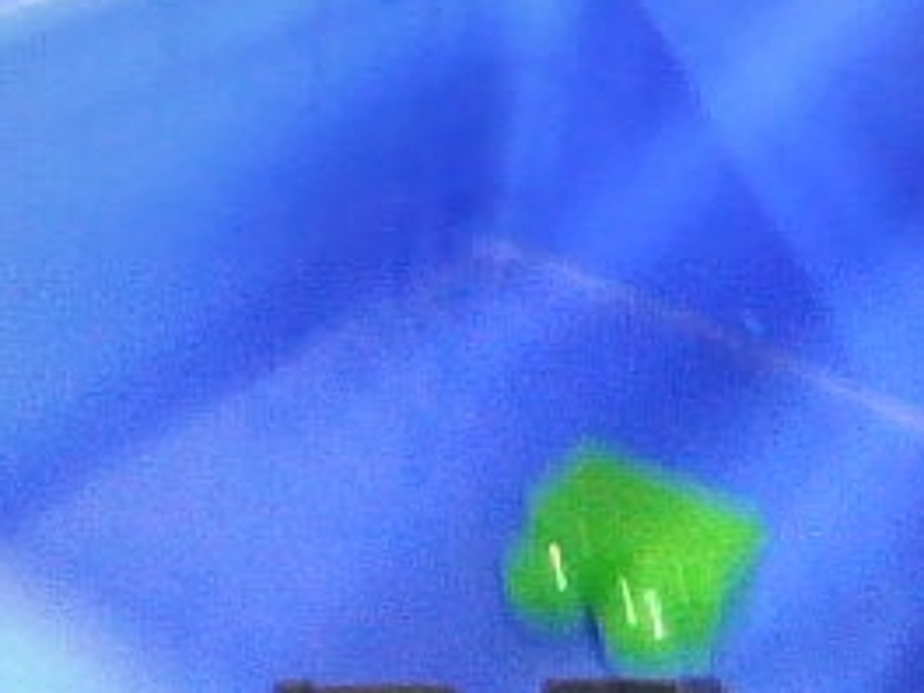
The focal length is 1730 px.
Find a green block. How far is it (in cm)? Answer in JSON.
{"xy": [628, 547], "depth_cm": 50.3}
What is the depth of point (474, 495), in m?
0.55
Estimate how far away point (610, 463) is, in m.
0.54
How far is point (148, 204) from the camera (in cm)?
49.3
